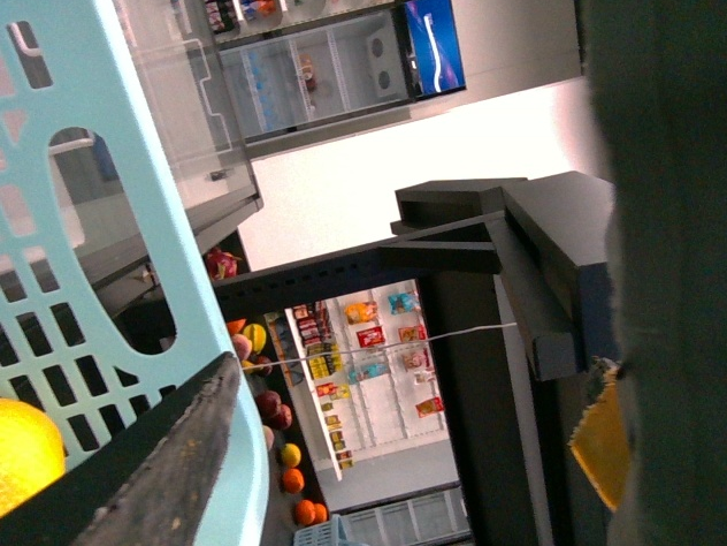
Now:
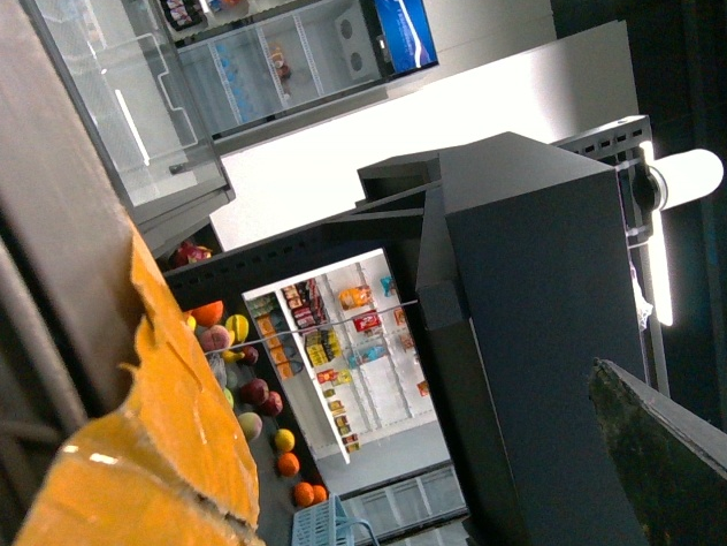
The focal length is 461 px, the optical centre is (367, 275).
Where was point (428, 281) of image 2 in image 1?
[542, 331]
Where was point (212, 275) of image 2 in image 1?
[260, 290]
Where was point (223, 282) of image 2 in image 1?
[270, 298]
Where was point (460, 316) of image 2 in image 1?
[575, 368]
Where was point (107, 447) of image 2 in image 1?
on the gripper
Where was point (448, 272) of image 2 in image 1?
[562, 322]
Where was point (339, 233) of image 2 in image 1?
[394, 258]
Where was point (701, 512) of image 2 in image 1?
on the gripper
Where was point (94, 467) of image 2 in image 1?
on the gripper
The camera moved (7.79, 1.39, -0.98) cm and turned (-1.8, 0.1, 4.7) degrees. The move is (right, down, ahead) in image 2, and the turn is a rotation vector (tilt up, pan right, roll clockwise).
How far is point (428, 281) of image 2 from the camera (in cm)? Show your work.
Match in image 1: (542, 331)
Lens distortion: small
Without the rotation = (542, 331) rotated by (1.8, -0.1, -4.7) degrees = (544, 302)
Parallax in x = 544 - 428 = 116 px
Pixels from centre = 544 - 367 = 177 px
Depth = (focal length · move right - pixels from centre · move ahead) / parallax = (461 · 7.79 - 177 · (-0.98)) / 116 = (3591.19 - (-173.46)) / 116 = 3764.65 / 116 = 32.5 cm
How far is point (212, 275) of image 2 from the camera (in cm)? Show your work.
Match in image 1: (260, 290)
Lens distortion: small
Without the rotation = (260, 290) rotated by (1.8, -0.1, -4.7) degrees = (260, 284)
Parallax in x = 260 - 212 = 48 px
Pixels from centre = 260 - 367 = -107 px
Depth = (focal length · move right - pixels from centre · move ahead) / parallax = (461 · 7.79 - (-107) · (-0.98)) / 48 = (3591.19 - 104.86) / 48 = 3486.33 / 48 = 72.6 cm
